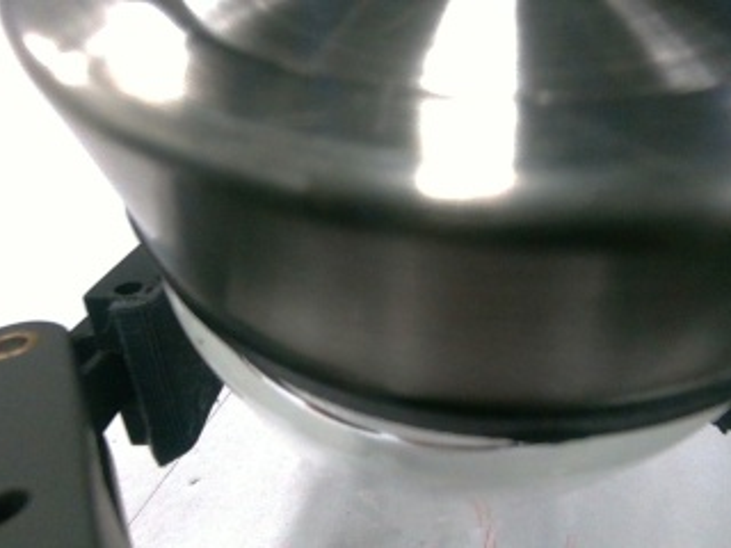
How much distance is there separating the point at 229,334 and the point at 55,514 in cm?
2.9

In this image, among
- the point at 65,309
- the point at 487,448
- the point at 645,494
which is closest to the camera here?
the point at 487,448

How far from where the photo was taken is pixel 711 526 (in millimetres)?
137

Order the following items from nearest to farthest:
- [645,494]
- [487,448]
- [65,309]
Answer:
[487,448] < [645,494] < [65,309]

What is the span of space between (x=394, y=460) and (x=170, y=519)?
0.109m

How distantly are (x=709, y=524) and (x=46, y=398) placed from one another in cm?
16.9

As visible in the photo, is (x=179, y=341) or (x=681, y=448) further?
(x=681, y=448)

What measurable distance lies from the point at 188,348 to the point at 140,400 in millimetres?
11

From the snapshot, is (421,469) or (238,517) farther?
(238,517)

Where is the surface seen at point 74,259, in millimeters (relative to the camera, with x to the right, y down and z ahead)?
(-111, -6, 200)

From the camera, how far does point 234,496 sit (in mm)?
151

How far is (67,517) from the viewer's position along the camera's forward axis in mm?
50

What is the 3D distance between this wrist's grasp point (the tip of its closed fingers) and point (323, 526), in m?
0.091

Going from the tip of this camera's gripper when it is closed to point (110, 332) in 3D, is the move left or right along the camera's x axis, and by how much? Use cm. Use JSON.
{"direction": "left", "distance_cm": 5.4}

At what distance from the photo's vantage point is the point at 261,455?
6.18 inches

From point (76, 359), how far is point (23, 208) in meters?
0.178

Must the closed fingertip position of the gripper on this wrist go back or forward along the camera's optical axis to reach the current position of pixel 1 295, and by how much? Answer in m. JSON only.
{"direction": "forward", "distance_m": 0.086}

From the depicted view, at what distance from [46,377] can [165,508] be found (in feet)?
0.336

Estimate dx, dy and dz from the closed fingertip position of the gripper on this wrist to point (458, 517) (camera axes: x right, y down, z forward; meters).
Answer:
(0.012, 0.076, 0.036)

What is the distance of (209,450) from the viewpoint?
159 millimetres

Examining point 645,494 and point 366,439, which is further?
point 645,494

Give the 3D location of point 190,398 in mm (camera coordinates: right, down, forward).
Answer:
(-30, 21, 87)

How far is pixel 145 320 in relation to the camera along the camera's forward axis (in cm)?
7.8

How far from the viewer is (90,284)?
0.193 meters

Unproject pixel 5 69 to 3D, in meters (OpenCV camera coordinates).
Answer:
(-0.177, -0.101, 0.261)

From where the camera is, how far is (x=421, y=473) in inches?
2.81

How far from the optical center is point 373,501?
0.486 feet
